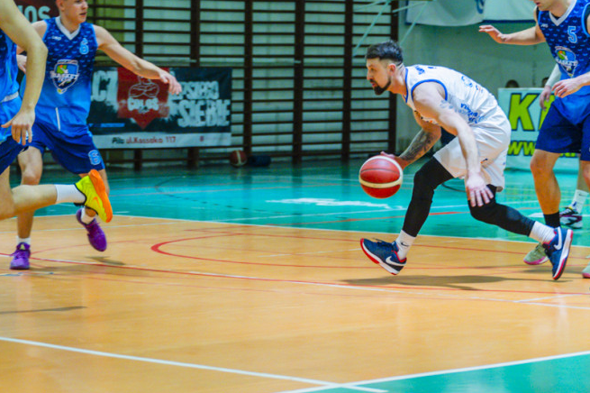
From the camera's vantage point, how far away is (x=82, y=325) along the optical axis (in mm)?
5549

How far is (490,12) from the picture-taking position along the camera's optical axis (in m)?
19.5

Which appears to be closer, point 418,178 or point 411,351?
point 411,351

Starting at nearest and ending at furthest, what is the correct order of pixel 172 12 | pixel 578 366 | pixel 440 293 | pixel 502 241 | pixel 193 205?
pixel 578 366 → pixel 440 293 → pixel 502 241 → pixel 193 205 → pixel 172 12

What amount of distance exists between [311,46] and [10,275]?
12824 millimetres

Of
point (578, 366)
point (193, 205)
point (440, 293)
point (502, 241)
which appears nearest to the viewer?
point (578, 366)

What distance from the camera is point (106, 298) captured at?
6375mm

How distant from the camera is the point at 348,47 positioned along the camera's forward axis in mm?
20087

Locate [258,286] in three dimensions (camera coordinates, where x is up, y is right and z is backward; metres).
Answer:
(-0.48, -0.20, -6.84)

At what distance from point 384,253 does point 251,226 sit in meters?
3.06

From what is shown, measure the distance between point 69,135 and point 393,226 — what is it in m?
3.20

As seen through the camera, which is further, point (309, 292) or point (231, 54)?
point (231, 54)

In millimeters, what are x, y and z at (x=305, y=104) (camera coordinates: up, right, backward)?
(1470, 172, -20248)

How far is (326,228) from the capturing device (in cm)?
997

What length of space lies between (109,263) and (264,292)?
1553 mm

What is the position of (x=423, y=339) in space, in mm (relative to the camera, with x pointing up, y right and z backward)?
(-583, 526, -5237)

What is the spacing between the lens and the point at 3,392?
13.7ft

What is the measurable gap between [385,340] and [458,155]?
6.50ft

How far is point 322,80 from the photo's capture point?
796 inches

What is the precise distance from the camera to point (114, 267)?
7641mm

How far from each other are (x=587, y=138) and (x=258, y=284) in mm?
2335

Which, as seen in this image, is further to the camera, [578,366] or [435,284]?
[435,284]

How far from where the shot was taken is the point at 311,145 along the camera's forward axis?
2040 cm
